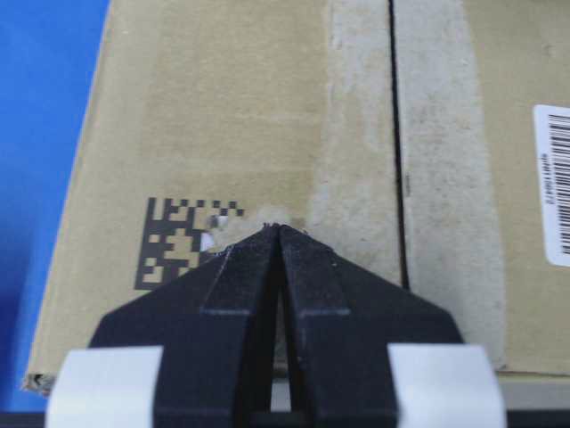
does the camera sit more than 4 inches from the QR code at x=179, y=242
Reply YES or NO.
YES

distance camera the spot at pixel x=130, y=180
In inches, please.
7.5

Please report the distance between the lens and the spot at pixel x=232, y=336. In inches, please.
3.5

